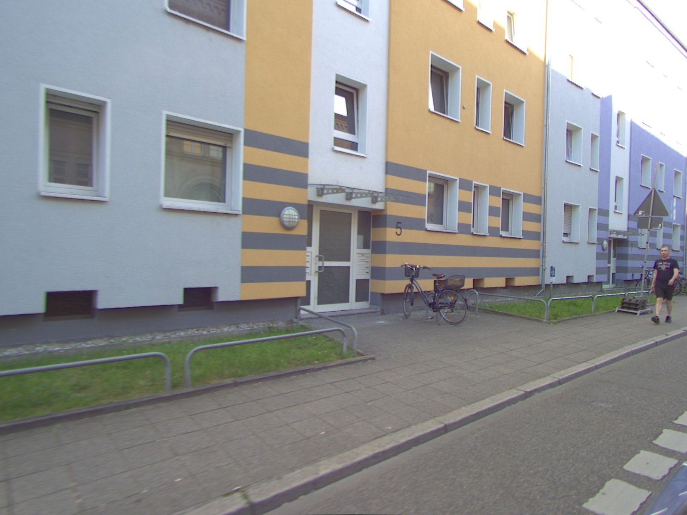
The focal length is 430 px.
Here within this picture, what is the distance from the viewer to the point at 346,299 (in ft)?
30.1

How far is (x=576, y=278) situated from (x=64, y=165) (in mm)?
15619

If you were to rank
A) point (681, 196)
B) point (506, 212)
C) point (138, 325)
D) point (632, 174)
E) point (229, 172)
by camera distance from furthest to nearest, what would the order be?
point (681, 196) → point (632, 174) → point (506, 212) → point (229, 172) → point (138, 325)

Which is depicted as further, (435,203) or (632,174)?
(632,174)

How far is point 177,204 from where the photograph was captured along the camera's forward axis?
22.3 feet

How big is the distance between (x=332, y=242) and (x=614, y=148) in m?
14.3

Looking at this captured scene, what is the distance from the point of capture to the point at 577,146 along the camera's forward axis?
1559 centimetres

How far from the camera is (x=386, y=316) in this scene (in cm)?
906

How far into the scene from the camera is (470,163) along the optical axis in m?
11.2

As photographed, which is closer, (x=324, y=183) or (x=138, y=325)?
(x=138, y=325)

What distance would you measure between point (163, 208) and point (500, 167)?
9.39 meters

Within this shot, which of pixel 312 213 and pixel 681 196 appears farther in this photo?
pixel 681 196

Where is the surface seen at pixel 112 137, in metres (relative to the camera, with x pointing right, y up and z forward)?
(-3.14, 1.57, 5.88)

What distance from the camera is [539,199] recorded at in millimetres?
13662

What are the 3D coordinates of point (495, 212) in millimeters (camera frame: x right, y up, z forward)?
(4306, 1241, 11965)

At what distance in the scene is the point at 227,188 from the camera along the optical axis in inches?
287

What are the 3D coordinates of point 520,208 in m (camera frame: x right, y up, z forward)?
(5.51, 1.47, 13.09)

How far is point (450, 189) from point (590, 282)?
30.0 feet

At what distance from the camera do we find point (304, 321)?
319 inches

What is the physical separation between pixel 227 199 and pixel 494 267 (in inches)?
313

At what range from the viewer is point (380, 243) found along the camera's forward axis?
371 inches

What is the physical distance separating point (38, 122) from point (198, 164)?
2288 mm

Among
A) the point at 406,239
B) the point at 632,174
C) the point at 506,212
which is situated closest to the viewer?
the point at 406,239
